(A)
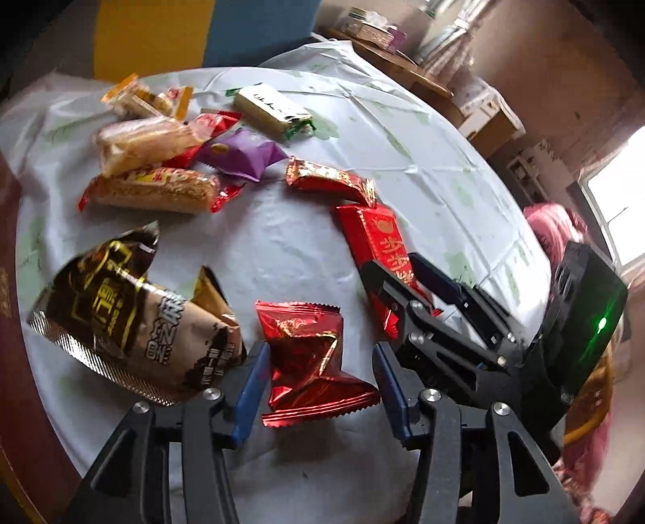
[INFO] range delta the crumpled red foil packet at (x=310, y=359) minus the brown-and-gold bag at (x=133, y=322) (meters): 0.032
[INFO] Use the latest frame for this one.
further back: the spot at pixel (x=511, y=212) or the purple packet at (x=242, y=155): spot at pixel (x=511, y=212)
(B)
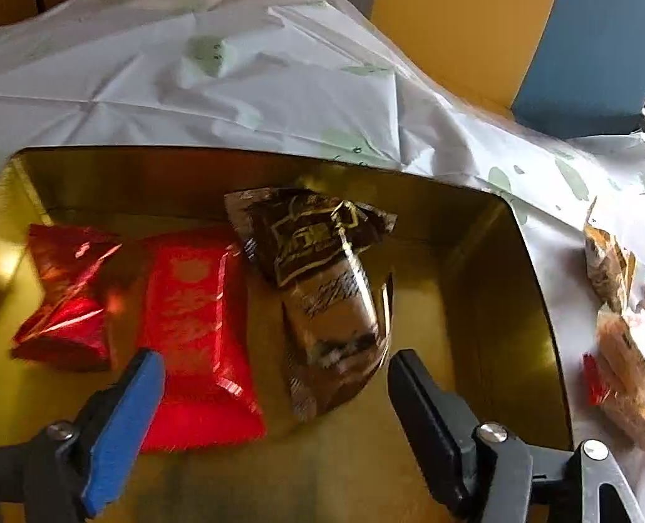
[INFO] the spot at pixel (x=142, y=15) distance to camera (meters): 0.342
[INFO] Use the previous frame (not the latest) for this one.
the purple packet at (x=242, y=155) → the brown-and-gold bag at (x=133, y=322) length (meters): 0.128
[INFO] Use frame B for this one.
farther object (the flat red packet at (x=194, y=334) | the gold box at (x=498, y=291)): gold box
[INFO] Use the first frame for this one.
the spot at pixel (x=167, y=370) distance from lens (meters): 0.086
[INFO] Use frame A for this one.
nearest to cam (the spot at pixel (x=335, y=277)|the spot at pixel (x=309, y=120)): spot at pixel (x=335, y=277)
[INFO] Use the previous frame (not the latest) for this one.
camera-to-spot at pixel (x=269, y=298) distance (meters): 0.146
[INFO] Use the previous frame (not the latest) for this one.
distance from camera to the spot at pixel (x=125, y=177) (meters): 0.108
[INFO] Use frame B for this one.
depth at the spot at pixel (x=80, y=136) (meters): 0.227
